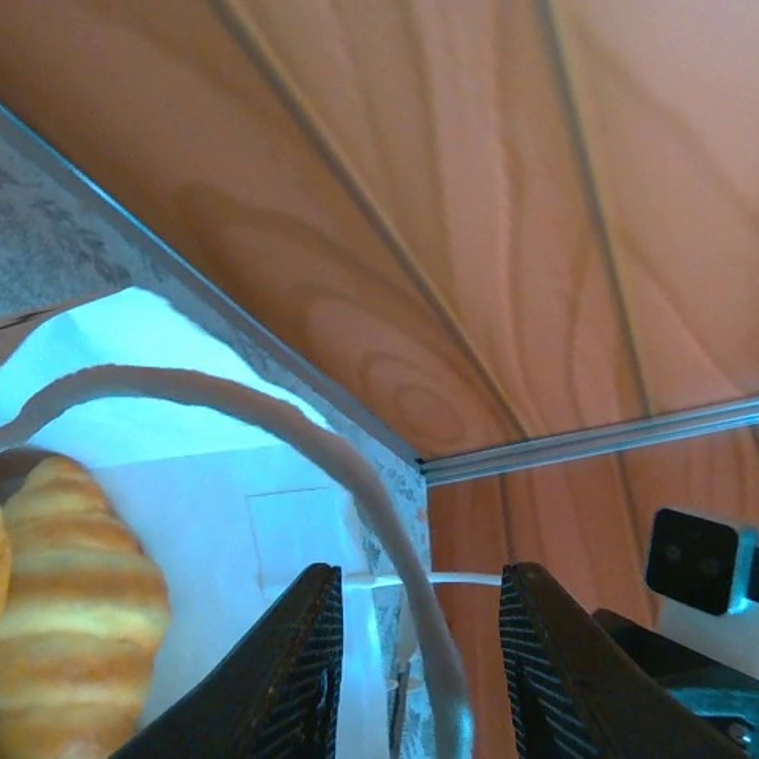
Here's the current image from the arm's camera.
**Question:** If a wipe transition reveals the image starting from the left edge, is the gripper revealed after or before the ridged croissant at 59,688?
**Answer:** after

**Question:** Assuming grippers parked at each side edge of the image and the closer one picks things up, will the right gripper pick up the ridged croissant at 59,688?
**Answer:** no

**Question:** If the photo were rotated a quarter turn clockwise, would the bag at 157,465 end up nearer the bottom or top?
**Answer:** top

